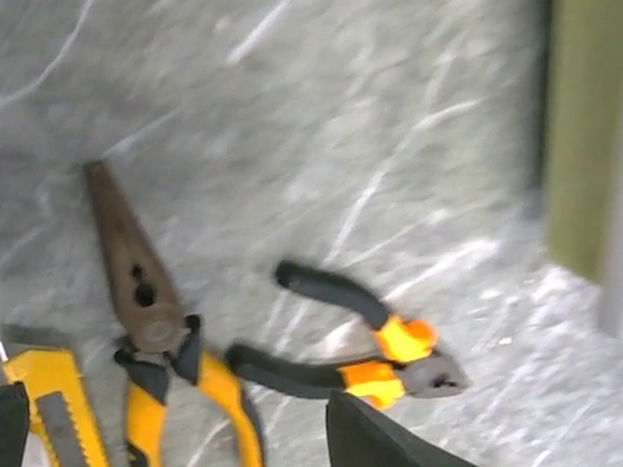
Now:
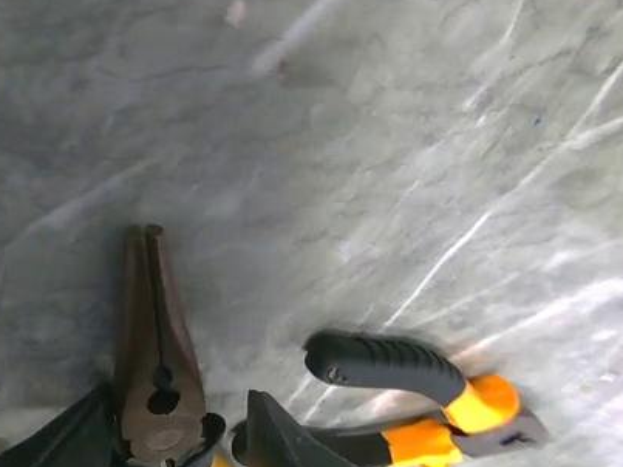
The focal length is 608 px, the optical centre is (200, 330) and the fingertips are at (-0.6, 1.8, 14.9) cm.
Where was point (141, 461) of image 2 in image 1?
[146, 354]
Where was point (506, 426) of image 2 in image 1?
[431, 361]
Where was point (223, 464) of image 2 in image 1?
[214, 358]
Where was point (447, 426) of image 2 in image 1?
[387, 361]
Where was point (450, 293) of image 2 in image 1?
[368, 237]
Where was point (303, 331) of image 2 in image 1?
[272, 259]
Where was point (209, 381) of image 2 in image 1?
[210, 297]
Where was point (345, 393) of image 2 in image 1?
[308, 325]
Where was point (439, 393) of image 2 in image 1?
[373, 317]
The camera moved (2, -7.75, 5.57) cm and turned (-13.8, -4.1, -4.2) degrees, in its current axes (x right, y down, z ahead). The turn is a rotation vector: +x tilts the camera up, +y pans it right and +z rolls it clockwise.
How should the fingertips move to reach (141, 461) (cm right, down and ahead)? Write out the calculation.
Match in image 1: (146, 354)
Lens distortion: small
Without the rotation = (146, 354) rotated by (13.8, 4.1, 4.2) degrees = (193, 204)
Parallax in y = 204 - 461 = -257 px
Pixels from centre = 204 - 330 = -126 px
Depth = (focal length * move down - pixels from centre * move ahead) / parallax = (608 * (-7.75) - (-126) * 5.57) / (-257) = (-4712 - (-701.82)) / (-257) = -4010.18 / (-257) = 15.6 cm
Right of the camera = (x - centre x) * depth / focal length = (141 - 200) * 15.6 / 608 = -1.5 cm
Down from the camera = (y - centre y) * depth / focal length = (461 - 330) * 15.6 / 608 = 3.4 cm
From the fingertips = (right, down, depth) - fingertips = (-1.5, 3.4, 15.6) - (-0.6, 1.8, 14.9) = (-0.9, 1.6, 0.7) cm
Between the fingers? maybe
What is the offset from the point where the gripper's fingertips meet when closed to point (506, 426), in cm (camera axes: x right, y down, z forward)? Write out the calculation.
Match in image 1: (431, 361)
Lens distortion: small
Without the rotation = (431, 361) rotated by (13.8, 4.1, 4.2) degrees = (488, 231)
Parallax in y = 231 - 426 = -195 px
Pixels from centre = 231 - 330 = -99 px
Depth = (focal length * move down - pixels from centre * move ahead) / parallax = (608 * (-7.75) - (-99) * 5.57) / (-195) = (-4712 - (-551.43)) / (-195) = -4160.57 / (-195) = 21.3 cm
Right of the camera = (x - centre x) * depth / focal length = (506 - 200) * 21.3 / 608 = 10.7 cm
Down from the camera = (y - centre y) * depth / focal length = (426 - 330) * 21.3 / 608 = 3.4 cm
From the fingertips = (right, down, depth) - fingertips = (10.7, 3.4, 21.3) - (-0.6, 1.8, 14.9) = (11.3, 1.6, 6.4) cm
Between the fingers? no
